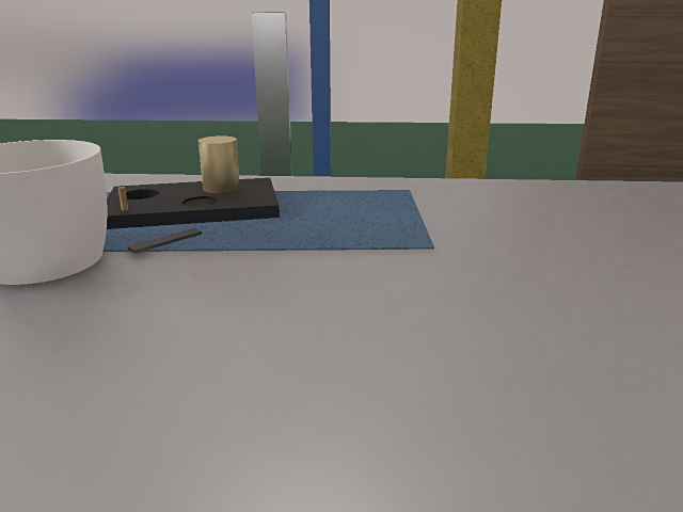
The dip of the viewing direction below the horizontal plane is 23 deg.
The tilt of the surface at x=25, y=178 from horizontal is 90 deg.
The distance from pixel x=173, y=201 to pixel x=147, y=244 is 11 centimeters.
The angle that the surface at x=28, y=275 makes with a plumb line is 18 deg.
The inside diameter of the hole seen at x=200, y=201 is 4 centimeters.
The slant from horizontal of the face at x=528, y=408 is 0 deg.
